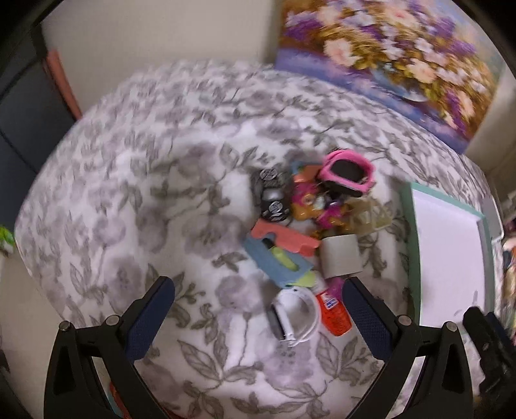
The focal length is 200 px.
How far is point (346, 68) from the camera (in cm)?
32.3
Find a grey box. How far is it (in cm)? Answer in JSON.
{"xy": [342, 256], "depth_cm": 18.4}
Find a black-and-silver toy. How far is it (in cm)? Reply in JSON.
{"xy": [272, 193], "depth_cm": 20.6}
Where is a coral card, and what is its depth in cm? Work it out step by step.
Location: (283, 240)
Edge pixels: (254, 225), (315, 250)
Span in pixels = √((315 − 254)² + (250 − 225)²) = 66 px
Real span ≈ 6.8 cm
Depth = focal length × real span / span in pixels = 200 × 6.8 / 66 = 20.6 cm
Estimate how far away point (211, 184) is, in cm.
24.5
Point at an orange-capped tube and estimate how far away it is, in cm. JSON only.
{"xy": [334, 311], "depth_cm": 16.9}
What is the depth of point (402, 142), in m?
0.293
